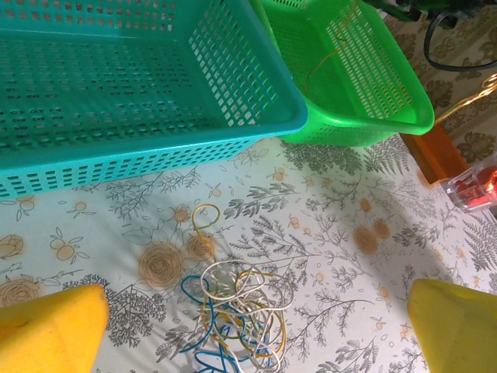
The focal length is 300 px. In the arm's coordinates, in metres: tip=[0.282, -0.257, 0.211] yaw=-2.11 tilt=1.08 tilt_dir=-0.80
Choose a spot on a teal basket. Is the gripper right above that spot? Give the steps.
Teal basket: pixel (119, 88)
Going straight down, the gripper lands at: (154, 349)
Offset right in the image ≈ -0.080 m
Offset up in the image ≈ 0.255 m
Image right, in the arm's axes = (cos(yaw), sin(yaw)) = (cos(-2.11), sin(-2.11)) = (-0.513, -0.858)
Image up, in the arm's axes = (-sin(yaw), cos(yaw)) = (0.858, -0.513)
Move = offset right · image right + offset up · image up = -0.080 · (-0.513, -0.858) + 0.255 · (0.858, -0.513) = (0.260, -0.062) m
Target = tip + move = (0.282, -0.257) + (0.260, -0.062) = (0.542, -0.319) m
Distance to move = √(0.260² + (-0.062)²) = 0.267 m
Lined up (within 0.02 m)? 0.267 ≥ 0.02, so no
